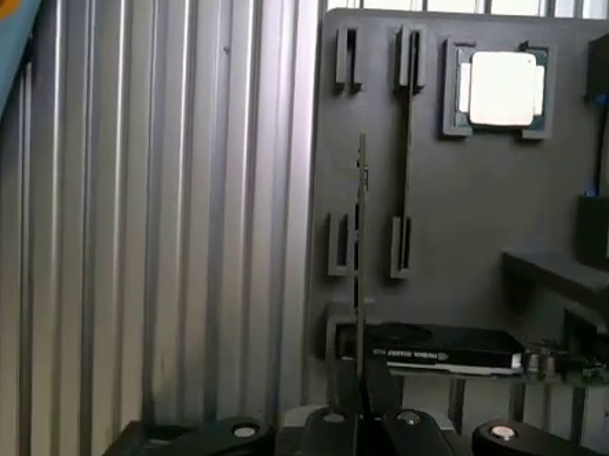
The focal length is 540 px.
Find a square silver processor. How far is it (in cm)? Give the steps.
Location: (502, 83)
Opposite edges: (459, 88), (543, 90)
Span in the image = sqrt((543 - 459)^2 + (90 - 88)^2) = 84 px
True span: about 4.9 cm
Depth = focal length * true span / span in the image = 540 * 4.9 / 84 = 31.5 cm
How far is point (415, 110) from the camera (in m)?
0.328
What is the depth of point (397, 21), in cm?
32.7
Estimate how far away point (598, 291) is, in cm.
21.8
